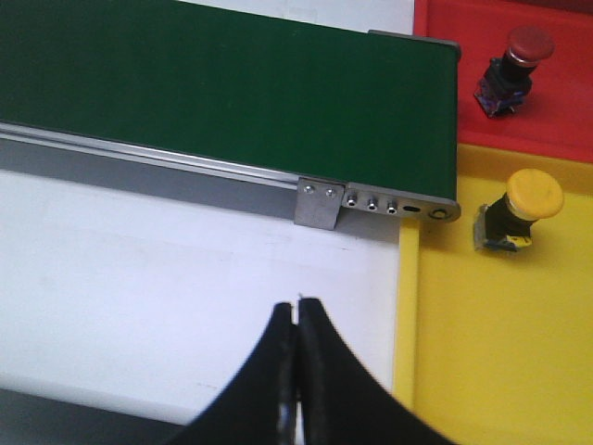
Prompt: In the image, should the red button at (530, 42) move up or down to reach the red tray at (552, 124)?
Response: down

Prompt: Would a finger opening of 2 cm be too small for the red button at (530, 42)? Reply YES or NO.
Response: YES

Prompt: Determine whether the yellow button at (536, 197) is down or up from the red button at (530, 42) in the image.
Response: down

